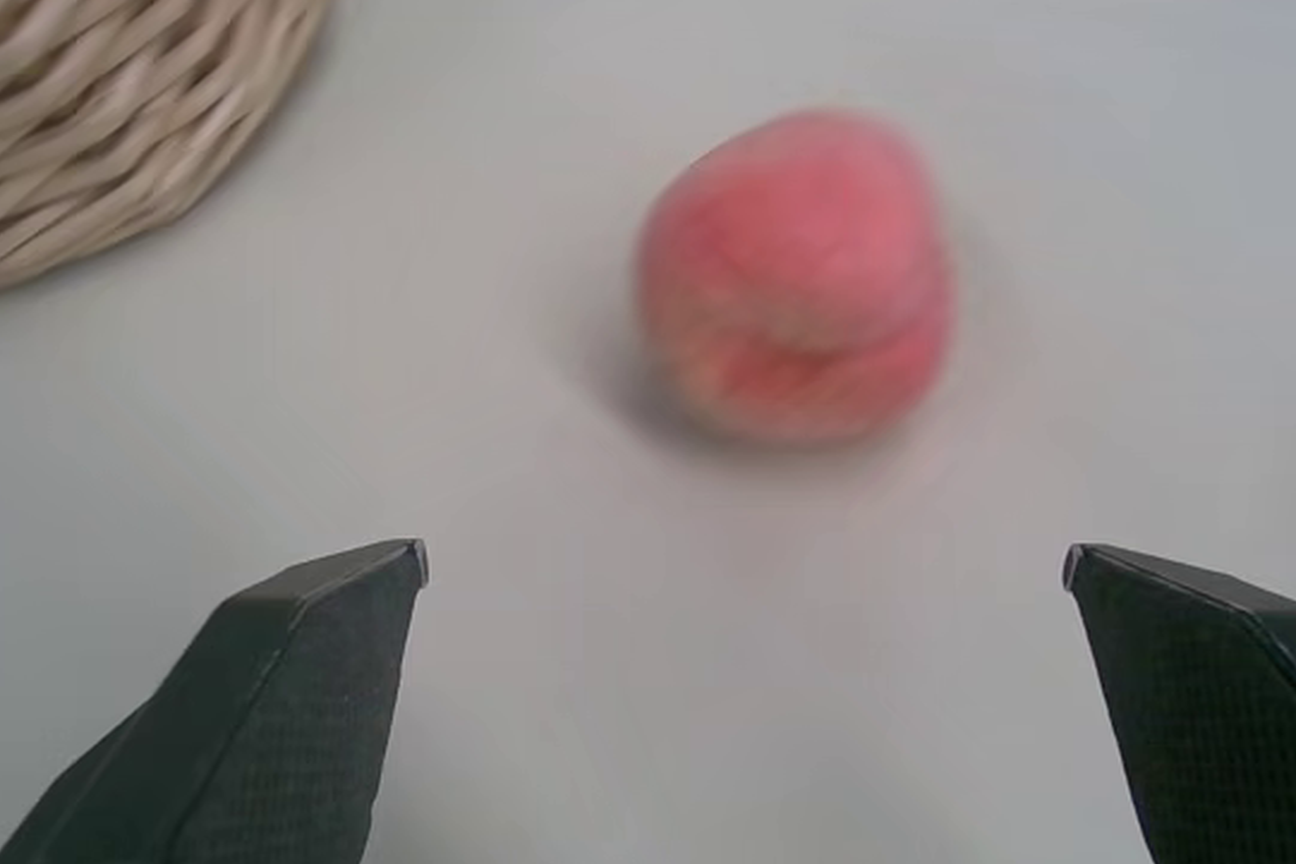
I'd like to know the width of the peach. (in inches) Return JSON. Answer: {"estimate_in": 2.1}
